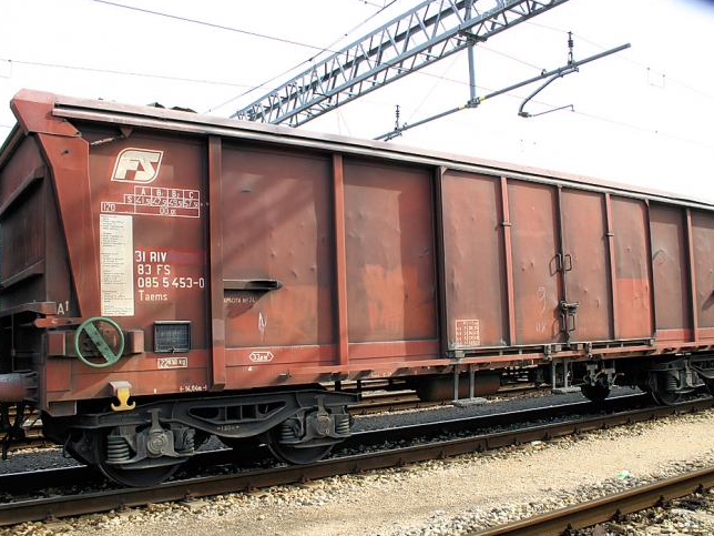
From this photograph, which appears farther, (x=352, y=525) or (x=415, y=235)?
(x=415, y=235)

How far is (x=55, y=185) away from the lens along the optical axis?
546 cm

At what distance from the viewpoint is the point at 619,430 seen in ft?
30.9

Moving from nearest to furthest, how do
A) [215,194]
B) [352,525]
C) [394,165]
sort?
[352,525]
[215,194]
[394,165]

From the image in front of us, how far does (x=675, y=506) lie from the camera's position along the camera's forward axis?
5.73 m

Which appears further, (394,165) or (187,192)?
(394,165)

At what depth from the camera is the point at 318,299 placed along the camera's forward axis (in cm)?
684

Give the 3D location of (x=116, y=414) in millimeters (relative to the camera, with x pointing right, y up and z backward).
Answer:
(-2256, -1376, -5793)

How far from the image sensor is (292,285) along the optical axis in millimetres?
6689

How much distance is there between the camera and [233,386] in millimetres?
6178

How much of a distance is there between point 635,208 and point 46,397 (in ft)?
30.2

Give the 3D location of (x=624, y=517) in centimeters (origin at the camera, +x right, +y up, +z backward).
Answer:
(237, -221, -538)

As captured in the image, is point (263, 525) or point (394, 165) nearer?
point (263, 525)

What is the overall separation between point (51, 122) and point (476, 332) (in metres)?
5.32

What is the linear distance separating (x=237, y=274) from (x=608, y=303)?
6.08 meters

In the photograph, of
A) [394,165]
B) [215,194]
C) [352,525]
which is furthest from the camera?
[394,165]

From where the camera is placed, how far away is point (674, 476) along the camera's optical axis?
21.6 feet

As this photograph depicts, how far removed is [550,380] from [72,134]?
7026mm

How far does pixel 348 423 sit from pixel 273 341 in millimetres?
1378

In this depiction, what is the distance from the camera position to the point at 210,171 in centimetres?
623

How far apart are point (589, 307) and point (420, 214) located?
336 centimetres

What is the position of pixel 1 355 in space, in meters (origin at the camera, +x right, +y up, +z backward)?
(-4.19, -1.03, -7.29)

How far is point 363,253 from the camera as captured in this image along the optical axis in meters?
7.22
